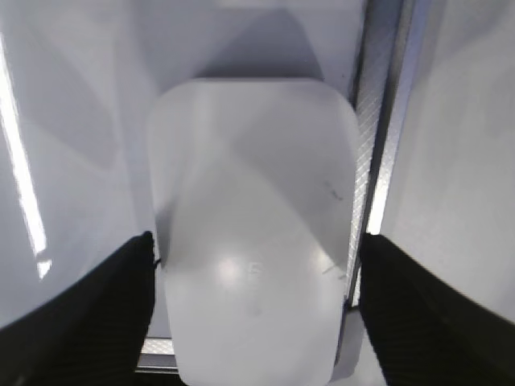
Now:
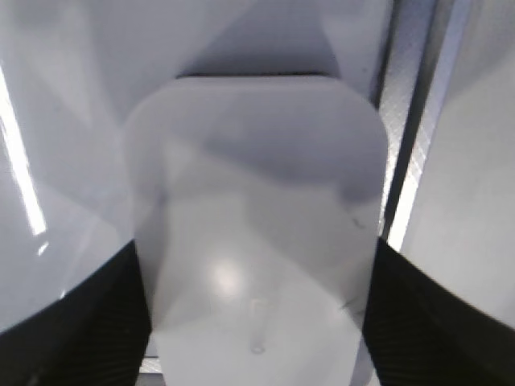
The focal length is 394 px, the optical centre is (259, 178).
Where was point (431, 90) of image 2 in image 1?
[398, 92]
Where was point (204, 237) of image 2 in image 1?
[208, 205]
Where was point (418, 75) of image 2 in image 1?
[386, 80]
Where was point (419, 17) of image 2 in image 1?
[385, 32]
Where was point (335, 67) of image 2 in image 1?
[319, 72]
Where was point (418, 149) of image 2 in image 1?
[390, 142]
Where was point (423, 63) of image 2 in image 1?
[390, 70]
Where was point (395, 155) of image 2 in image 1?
[370, 148]
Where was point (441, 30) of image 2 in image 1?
[403, 43]
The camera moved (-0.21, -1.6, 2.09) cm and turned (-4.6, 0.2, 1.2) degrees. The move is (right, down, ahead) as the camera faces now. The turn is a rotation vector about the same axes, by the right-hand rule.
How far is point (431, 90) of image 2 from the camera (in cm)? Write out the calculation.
Match in image 1: (398, 92)
Lens distortion: small
Without the rotation = (398, 92) rotated by (4.6, -0.2, -1.2) degrees = (397, 55)
Disparity in y = 55 - 90 = -35 px
Pixels from centre = 55 - 178 = -123 px
Depth = (focal length * move down - pixels from centre * move ahead) / disparity = (394 * (-1.6) - (-123) * 2.09) / (-35) = (-630.4 - (-257.07)) / (-35) = -373.33 / (-35) = 10.7 cm
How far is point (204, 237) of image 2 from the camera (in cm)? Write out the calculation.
Match in image 1: (208, 205)
Lens distortion: small
Without the rotation = (208, 205) rotated by (4.6, -0.2, -1.2) degrees = (207, 174)
Disparity in y = 174 - 237 = -63 px
Pixels from centre = 174 - 178 = -4 px
Depth = (focal length * move down - pixels from centre * move ahead) / disparity = (394 * (-1.6) - (-4) * 2.09) / (-63) = (-630.4 - (-8.36)) / (-63) = -622.04 / (-63) = 9.9 cm
